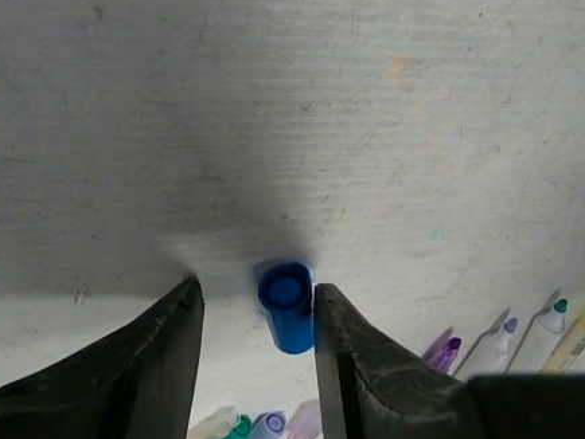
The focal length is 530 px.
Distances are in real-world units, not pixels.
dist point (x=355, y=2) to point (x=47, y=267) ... 9.0 cm
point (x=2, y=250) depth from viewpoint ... 11.5 cm
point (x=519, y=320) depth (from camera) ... 23.6 cm
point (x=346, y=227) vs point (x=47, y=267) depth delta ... 2.2 cm
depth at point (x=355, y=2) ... 9.3 cm
